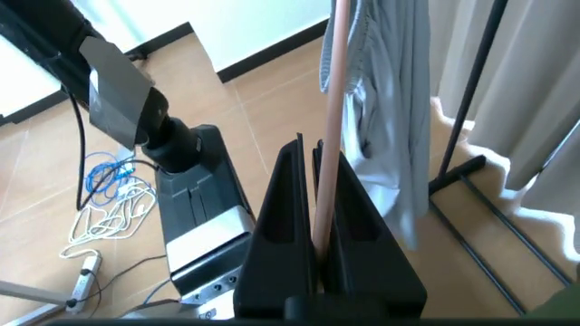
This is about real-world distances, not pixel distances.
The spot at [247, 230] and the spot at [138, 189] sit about 1441 millimetres from each other.
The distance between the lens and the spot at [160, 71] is 2422 millimetres.
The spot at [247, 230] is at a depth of 448 millimetres.
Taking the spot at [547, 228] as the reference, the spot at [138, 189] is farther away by 666 millimetres.
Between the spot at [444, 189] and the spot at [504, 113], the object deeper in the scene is the spot at [444, 189].
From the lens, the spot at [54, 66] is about 343 millimetres away.
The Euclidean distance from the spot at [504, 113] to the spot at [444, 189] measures 363 millimetres.
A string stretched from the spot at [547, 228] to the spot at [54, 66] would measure 1365 millimetres.
